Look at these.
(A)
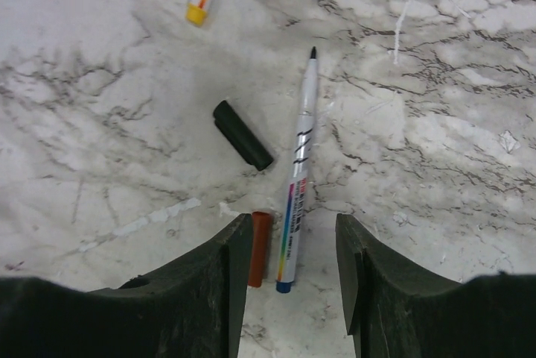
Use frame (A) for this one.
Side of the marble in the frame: right.
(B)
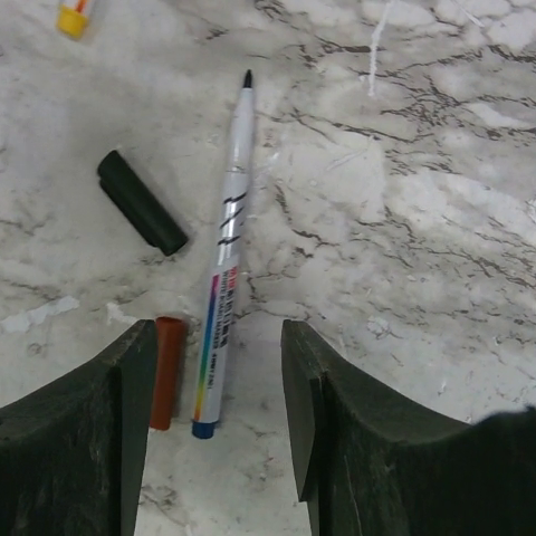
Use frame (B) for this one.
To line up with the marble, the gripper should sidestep right.
